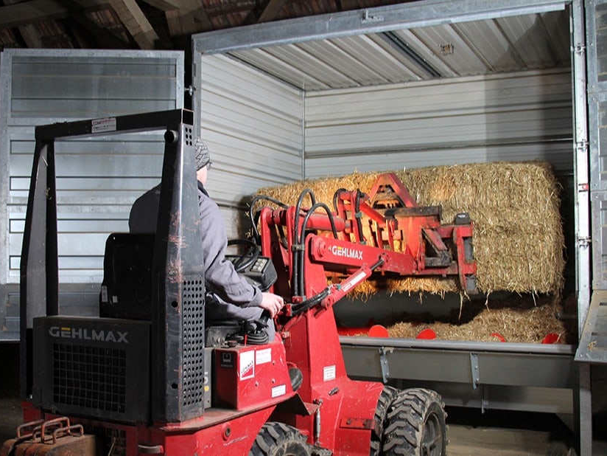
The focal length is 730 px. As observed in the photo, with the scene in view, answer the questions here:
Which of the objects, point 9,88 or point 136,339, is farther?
point 9,88

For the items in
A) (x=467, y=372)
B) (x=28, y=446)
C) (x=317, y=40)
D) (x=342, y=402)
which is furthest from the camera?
(x=317, y=40)

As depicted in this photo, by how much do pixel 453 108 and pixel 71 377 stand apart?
6428 mm

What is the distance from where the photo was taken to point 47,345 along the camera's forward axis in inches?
136

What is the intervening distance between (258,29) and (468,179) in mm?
2515

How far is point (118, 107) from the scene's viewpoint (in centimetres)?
710

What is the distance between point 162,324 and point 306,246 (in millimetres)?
1872

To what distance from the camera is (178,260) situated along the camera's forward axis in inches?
117

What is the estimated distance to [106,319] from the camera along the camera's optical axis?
10.7 feet

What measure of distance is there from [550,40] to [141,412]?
6.05 metres

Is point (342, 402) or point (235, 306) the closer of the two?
point (235, 306)

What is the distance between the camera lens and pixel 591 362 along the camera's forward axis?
17.4 feet

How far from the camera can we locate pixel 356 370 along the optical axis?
6611 mm

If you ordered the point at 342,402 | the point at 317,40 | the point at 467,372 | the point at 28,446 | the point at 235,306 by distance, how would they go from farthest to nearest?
the point at 317,40 → the point at 467,372 → the point at 342,402 → the point at 235,306 → the point at 28,446

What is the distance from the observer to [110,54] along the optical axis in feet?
23.3

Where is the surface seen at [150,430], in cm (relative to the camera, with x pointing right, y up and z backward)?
(-65, -86, -307)

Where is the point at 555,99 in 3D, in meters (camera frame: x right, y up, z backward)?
(2.86, 1.46, -8.26)

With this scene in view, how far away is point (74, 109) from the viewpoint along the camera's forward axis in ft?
23.3

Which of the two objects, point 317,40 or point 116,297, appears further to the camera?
point 317,40

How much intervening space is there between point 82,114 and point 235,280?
436 centimetres

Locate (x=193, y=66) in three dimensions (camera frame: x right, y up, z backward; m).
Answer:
(-1.11, 1.62, -7.31)

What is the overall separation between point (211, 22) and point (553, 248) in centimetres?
457

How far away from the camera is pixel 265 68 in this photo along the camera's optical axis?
8402 mm
